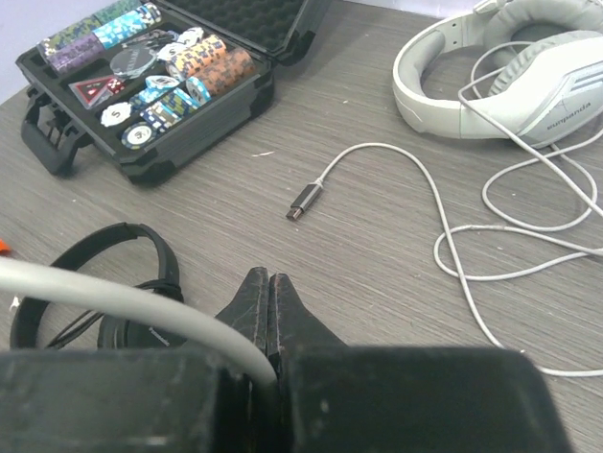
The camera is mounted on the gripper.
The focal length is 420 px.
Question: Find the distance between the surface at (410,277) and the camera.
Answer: 14.1 in

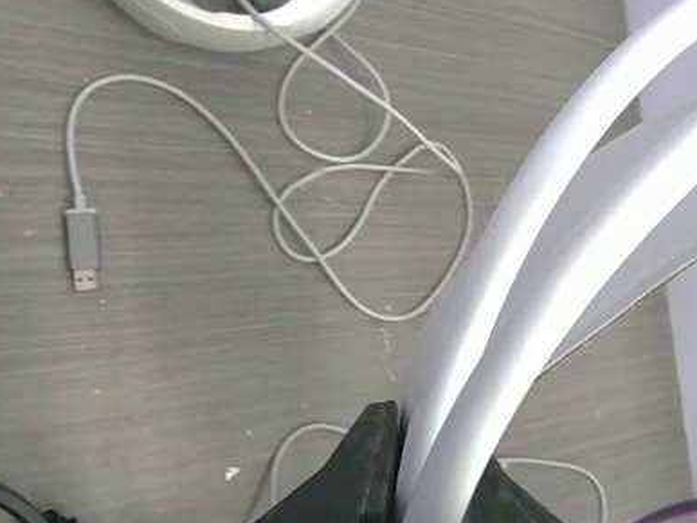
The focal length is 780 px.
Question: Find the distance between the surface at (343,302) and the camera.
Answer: 22.2 in

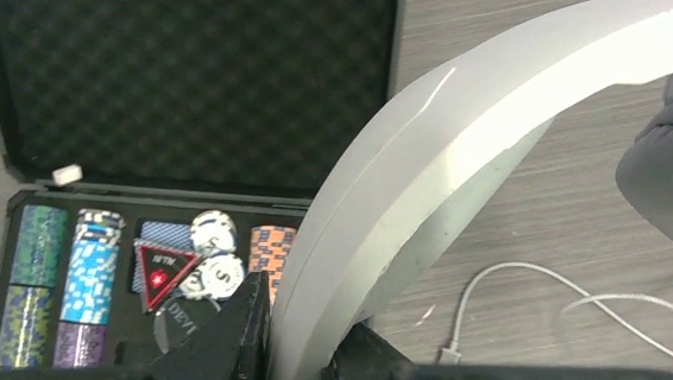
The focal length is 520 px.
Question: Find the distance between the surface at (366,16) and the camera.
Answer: 15.2 in

